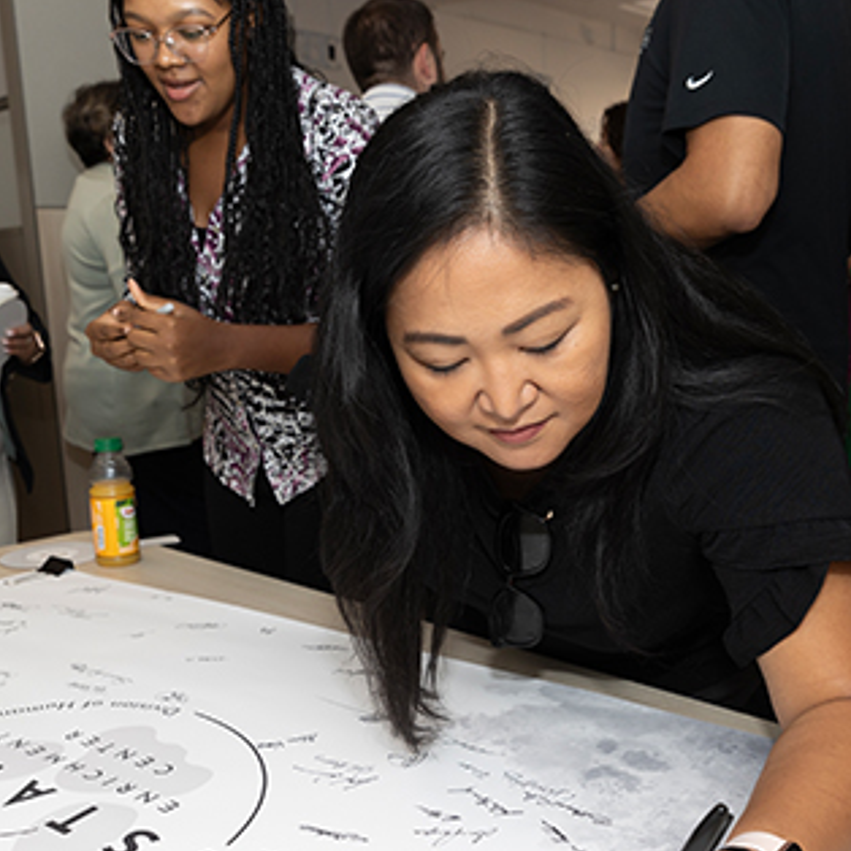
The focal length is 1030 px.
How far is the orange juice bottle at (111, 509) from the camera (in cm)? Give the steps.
Edges: (105, 437), (118, 565)
Physical size ≈ 16.1 cm
Apparent size = √((118 - 105)² + (565 - 437)²) = 129 px
Depth = focal length · physical size / apparent size = 1030 · 16.1 / 129 = 128.6 cm
